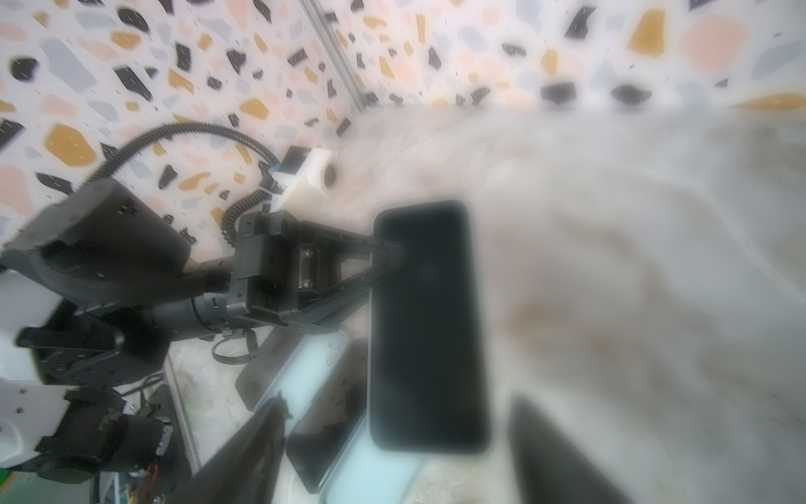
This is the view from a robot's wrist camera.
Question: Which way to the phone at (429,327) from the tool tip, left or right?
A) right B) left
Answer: A

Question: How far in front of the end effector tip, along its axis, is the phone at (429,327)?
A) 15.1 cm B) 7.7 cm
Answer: B

